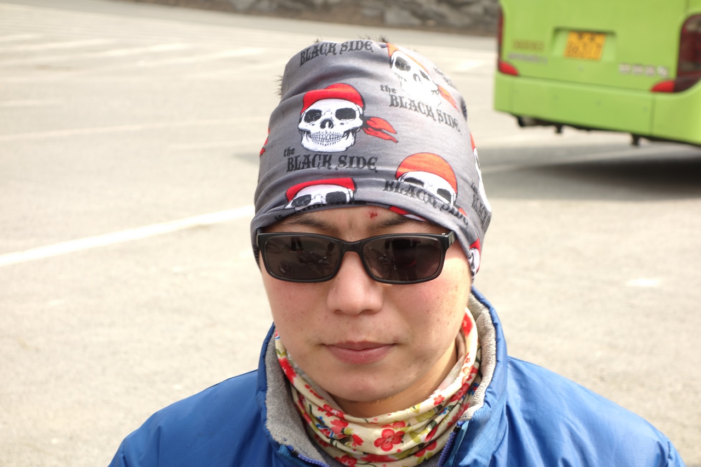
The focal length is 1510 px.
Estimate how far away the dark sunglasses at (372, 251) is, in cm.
115.8
